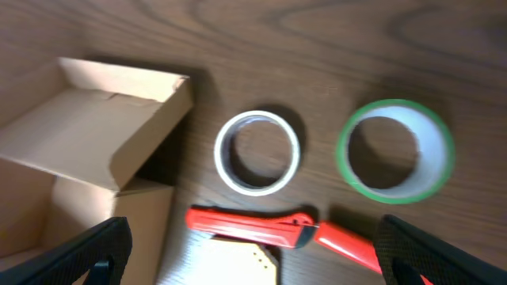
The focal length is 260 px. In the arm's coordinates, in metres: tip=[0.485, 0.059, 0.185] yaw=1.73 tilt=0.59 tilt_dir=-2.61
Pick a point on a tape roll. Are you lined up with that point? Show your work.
Tape roll: at (430, 174)
Spot straight below the gripper: (293, 192)
Offset right in the picture ≈ 0.126 m
Offset up in the picture ≈ 0.020 m
Picture right, in the arm's axes = (cos(yaw), sin(yaw)) = (cos(1.73), sin(1.73)) = (-0.159, 0.987)
Picture up, in the arm's axes = (-sin(yaw), cos(yaw)) = (-0.987, -0.159)
Move = offset right × picture right + offset up × picture up = 0.126 × (-0.159, 0.987) + 0.020 × (-0.987, -0.159) = (-0.040, 0.121) m
Goal = tip + move = (0.485, 0.059) + (-0.040, 0.121) = (0.445, 0.180) m
Length of the move = √((-0.040)² + 0.121²) = 0.127 m
Lined up (within 0.02 m)? 0.127 ≥ 0.02, so no
